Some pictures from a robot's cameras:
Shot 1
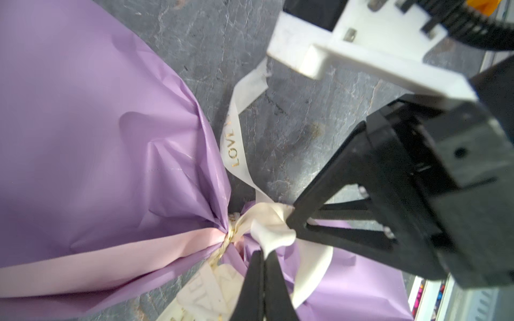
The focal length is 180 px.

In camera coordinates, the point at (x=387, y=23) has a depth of 7.8 cm.
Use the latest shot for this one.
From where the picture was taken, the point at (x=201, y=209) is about 14.0 cm away.
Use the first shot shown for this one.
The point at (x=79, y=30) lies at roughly 9.2 cm from the camera.
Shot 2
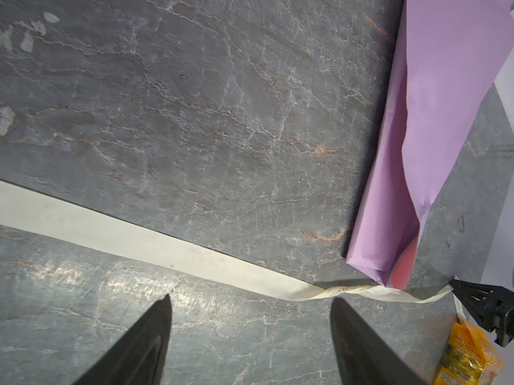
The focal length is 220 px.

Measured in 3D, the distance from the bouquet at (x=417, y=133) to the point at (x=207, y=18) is 27.0 cm.
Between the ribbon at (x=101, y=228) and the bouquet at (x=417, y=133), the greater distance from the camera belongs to the bouquet.
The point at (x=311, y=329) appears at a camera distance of 29.5 cm.
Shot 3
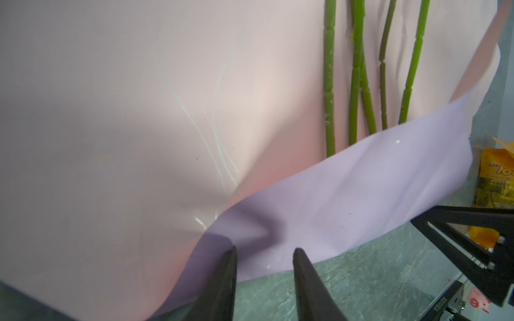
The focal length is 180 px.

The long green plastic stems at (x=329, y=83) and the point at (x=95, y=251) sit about 14.1 cm from each other.
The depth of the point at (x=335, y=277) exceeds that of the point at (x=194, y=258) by 5.8 cm.
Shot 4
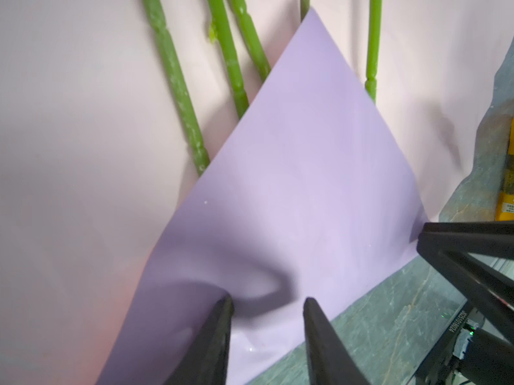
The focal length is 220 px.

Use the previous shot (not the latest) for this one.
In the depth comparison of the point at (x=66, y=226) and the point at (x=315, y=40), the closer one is the point at (x=66, y=226).
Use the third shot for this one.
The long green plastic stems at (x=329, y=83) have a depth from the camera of 11.6 cm.
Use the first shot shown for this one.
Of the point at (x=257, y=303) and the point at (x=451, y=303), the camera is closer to the point at (x=257, y=303).
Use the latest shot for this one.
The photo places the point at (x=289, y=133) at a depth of 8.7 cm.
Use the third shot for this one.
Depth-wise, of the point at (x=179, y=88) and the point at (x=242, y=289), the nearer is the point at (x=179, y=88).
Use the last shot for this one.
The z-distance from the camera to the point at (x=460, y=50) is 16.2 cm.
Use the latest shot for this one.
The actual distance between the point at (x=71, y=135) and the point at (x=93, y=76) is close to 1.7 cm.
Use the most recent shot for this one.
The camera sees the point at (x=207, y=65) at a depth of 7.5 cm.
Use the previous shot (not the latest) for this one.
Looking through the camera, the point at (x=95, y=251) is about 6.9 cm away.
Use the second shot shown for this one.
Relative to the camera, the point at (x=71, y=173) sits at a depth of 14.7 cm.
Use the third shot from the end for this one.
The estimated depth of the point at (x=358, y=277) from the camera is 33.4 cm.
